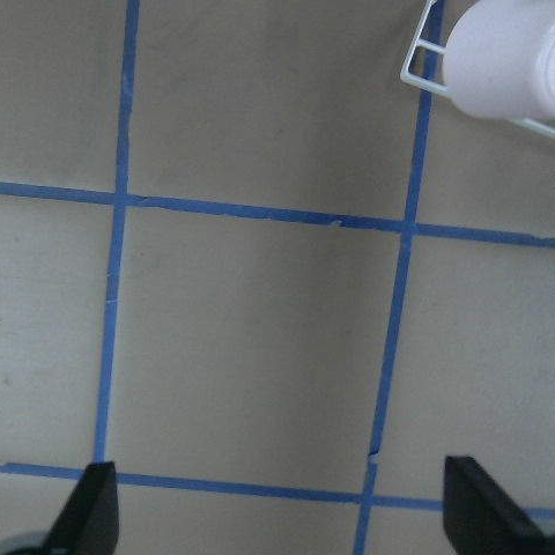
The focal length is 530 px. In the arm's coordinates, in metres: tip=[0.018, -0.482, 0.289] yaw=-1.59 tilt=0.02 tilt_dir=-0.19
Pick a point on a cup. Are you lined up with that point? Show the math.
Cup: pixel (520, 58)
Where the gripper would land: (251, 322)
Error right in the image ≈ 0.142 m
Error up in the image ≈ 0.165 m
Image right, in the arm's axes = (cos(yaw), sin(yaw)) = (cos(-1.59), sin(-1.59)) = (-0.019, -1.000)
Image up, in the arm's axes = (-sin(yaw), cos(yaw)) = (1.000, -0.019)
Move = error right × image right + error up × image up = 0.142 × (-0.019, -1.000) + 0.165 × (1.000, -0.019) = (0.162, -0.145) m
New position = tip + move = (0.018, -0.482) + (0.162, -0.145) = (0.180, -0.627) m
Distance to move = √(0.162² + (-0.145)²) = 0.217 m
Lined up (within 0.02 m)? 0.217 ≥ 0.02, so no
